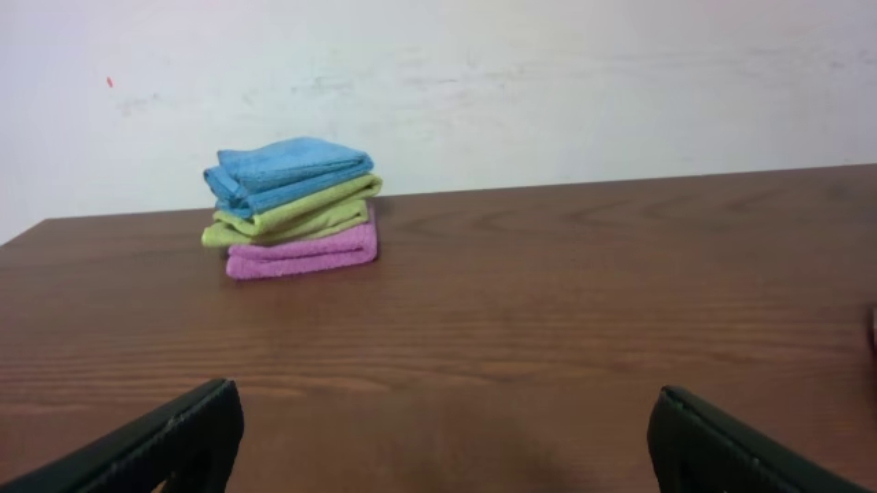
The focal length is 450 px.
(1) Determine the left-right offset of the green cloth at (330, 211) from the fingertips. Report lengths in centimetres. Round it.
Solution: left: 12cm
(2) Tell me whether the jaws would still fall short of the green cloth at (330, 211) once pushed 20cm along their axis.
Solution: yes
